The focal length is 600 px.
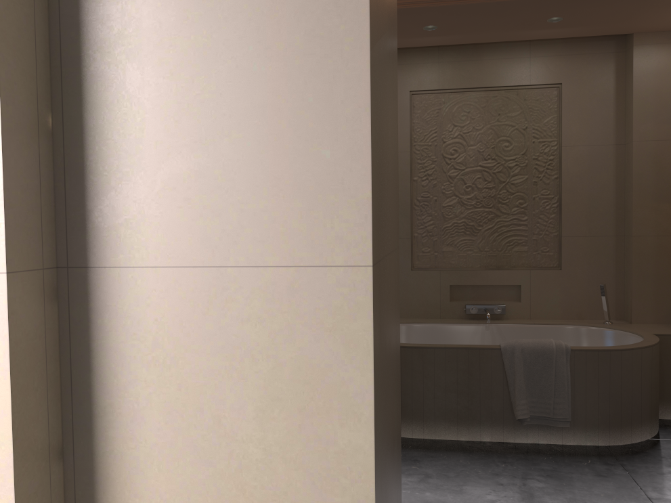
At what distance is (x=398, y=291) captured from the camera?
156 cm

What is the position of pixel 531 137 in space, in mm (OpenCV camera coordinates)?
(1409, -819, 4337)

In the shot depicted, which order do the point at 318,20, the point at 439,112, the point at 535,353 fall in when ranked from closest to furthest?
the point at 318,20 → the point at 535,353 → the point at 439,112

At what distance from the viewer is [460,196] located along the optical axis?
443cm

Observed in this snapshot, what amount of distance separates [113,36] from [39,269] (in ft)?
1.16

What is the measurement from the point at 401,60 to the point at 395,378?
3.49 m

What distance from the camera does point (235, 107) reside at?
33.6 inches

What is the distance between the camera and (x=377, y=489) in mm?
883

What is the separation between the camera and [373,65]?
872mm

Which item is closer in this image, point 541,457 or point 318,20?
point 318,20

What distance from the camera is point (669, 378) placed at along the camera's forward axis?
374 centimetres

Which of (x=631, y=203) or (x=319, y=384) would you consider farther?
(x=631, y=203)

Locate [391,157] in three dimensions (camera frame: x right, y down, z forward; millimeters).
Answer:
(118, -201, 1283)

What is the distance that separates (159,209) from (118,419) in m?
0.32

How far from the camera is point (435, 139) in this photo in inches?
175

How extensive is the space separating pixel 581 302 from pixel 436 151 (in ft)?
4.92

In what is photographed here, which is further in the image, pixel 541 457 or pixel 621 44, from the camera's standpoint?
pixel 621 44

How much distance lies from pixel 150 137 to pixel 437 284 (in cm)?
374

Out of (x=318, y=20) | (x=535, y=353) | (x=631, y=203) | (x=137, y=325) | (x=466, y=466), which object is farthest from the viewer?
(x=631, y=203)

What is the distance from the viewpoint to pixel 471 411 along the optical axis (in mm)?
3404

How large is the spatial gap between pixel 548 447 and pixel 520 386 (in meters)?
0.39

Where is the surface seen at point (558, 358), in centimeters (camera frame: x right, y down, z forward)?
(121, 58, 328)

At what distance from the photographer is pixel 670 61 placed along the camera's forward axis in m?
4.01
